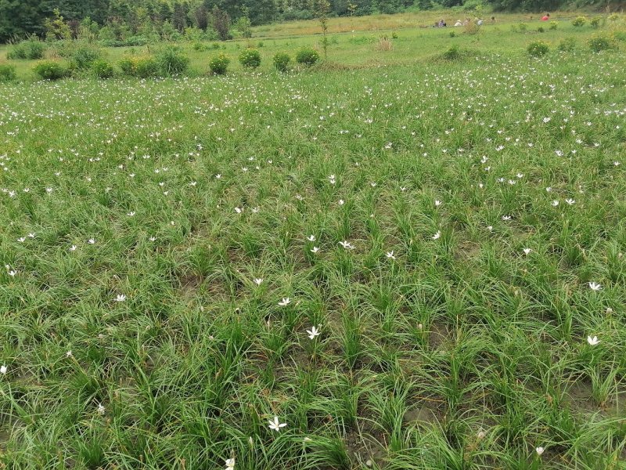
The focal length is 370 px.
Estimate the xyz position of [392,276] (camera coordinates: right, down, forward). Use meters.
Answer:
(0.75, 0.40, 3.47)

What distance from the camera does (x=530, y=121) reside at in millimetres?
7465

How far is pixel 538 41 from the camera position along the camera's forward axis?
63.4 ft

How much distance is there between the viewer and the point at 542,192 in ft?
15.4

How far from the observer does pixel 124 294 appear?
11.3 feet

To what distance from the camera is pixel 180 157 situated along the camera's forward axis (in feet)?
22.6

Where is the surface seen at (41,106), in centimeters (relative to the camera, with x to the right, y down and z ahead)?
(-886, -421, 1196)

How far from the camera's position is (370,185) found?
17.5ft

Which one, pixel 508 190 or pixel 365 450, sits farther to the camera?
pixel 508 190

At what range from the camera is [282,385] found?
258 cm

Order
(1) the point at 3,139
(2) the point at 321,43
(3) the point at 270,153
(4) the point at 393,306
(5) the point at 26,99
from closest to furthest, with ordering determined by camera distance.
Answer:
(4) the point at 393,306, (3) the point at 270,153, (1) the point at 3,139, (5) the point at 26,99, (2) the point at 321,43

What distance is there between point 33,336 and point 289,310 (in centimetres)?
212

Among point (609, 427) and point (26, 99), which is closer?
point (609, 427)

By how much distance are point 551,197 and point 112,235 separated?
5408mm

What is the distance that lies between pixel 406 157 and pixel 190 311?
434 cm

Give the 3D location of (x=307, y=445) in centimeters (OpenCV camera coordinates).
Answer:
(-3, 121, 211)

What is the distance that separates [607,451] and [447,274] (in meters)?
1.70

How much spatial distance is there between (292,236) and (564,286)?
8.73 feet

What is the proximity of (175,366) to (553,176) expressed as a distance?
5374 mm

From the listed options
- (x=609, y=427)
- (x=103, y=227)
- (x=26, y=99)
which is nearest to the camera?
(x=609, y=427)

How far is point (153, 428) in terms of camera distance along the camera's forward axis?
2.29 meters

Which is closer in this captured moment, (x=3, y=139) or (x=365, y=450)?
(x=365, y=450)

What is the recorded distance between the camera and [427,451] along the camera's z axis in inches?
80.4
